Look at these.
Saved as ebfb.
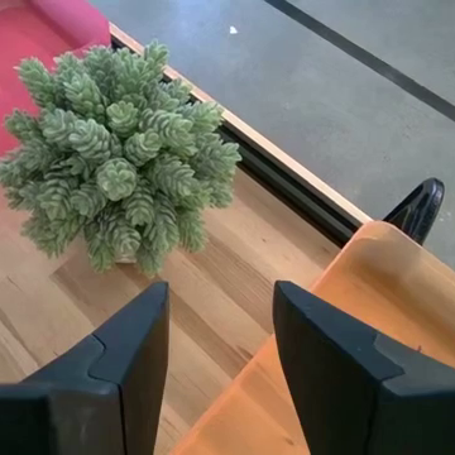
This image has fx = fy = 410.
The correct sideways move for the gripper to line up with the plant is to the left.
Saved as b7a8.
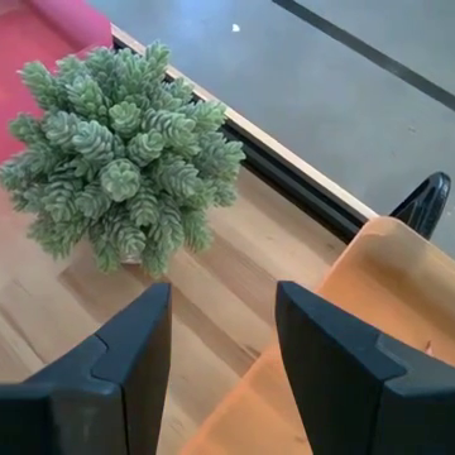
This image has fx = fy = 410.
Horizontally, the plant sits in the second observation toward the left.
